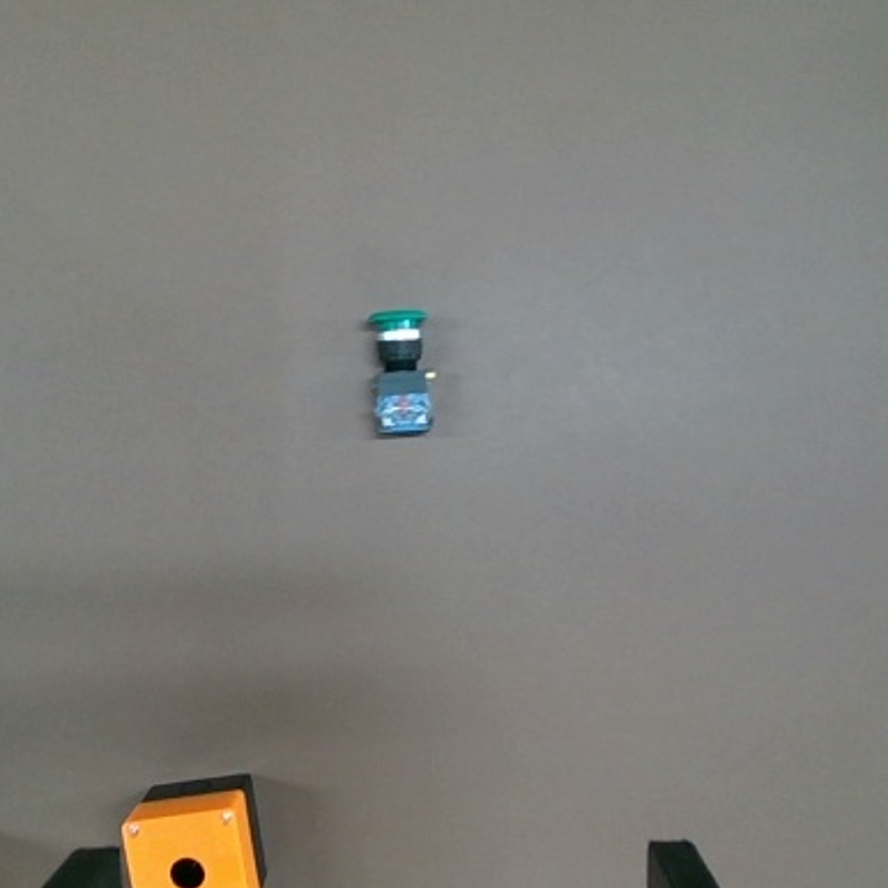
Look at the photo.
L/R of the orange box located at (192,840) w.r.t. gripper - Left.
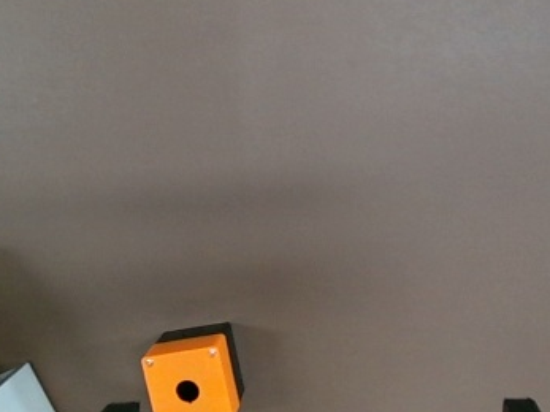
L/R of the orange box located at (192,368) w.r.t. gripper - Left.
